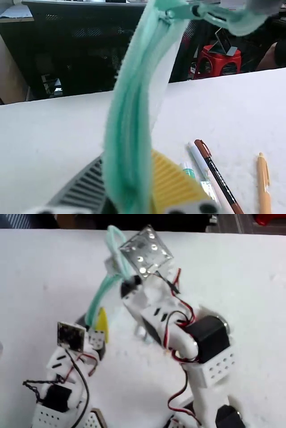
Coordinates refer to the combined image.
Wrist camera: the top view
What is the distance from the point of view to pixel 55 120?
39.2cm

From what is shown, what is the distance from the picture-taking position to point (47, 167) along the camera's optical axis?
30.0cm

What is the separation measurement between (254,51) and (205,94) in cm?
146.2

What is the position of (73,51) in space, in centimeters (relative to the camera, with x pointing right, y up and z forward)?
(-19.0, 15.4, 55.2)

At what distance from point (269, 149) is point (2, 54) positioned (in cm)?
125.4

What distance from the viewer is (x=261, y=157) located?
12.26 inches

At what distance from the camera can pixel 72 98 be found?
45.8cm

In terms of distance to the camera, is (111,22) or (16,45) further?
(16,45)

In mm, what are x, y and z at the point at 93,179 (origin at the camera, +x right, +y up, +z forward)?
(-23, -33, 92)

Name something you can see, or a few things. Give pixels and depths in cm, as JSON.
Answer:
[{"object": "pouch", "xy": [134, 111], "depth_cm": 9.2}]

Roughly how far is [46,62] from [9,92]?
1.623ft

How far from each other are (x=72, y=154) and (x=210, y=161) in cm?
21.5

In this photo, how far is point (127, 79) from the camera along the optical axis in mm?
92

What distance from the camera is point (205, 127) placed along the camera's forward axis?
1.249 feet

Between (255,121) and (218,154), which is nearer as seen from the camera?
(218,154)

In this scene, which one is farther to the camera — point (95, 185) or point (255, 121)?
point (255, 121)

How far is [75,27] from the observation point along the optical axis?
48.5 centimetres

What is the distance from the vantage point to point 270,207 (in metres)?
0.248
